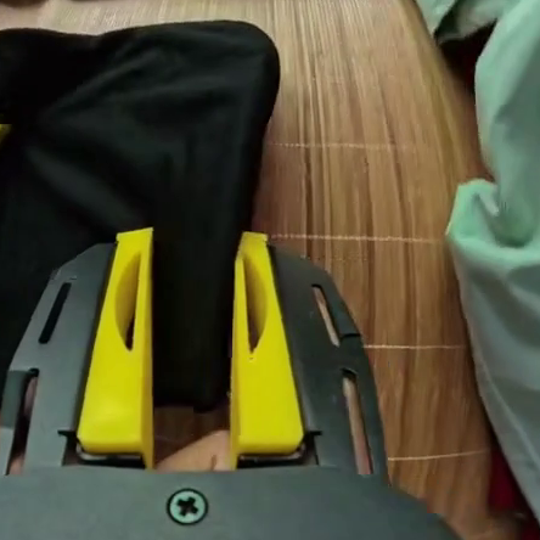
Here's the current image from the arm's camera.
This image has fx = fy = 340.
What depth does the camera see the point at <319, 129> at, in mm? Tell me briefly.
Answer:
220 millimetres.
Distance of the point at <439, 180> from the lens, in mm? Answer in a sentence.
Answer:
It's 212 millimetres away.
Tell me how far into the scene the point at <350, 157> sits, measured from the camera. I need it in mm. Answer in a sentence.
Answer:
It's roughly 215 millimetres from the lens.
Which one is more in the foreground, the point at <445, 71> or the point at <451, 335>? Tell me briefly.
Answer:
Going with the point at <451, 335>.
